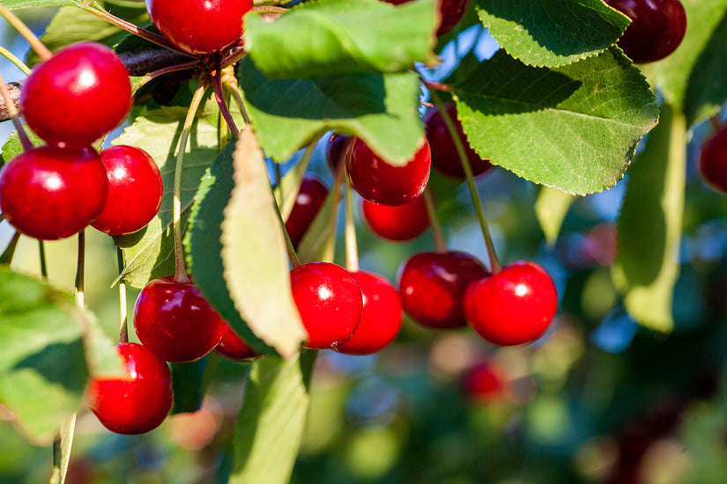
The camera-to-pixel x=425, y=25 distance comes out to 165 millimeters.
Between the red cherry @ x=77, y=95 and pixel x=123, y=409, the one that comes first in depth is the red cherry @ x=77, y=95.
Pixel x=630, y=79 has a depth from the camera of 227 millimeters.
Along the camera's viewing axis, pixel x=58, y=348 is 180 millimeters out.
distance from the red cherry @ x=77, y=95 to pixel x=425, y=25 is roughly 66 millimeters
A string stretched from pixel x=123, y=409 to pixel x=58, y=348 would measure 34 millimeters.
